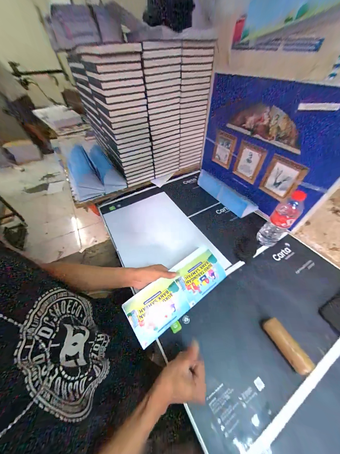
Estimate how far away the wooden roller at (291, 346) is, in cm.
37.4
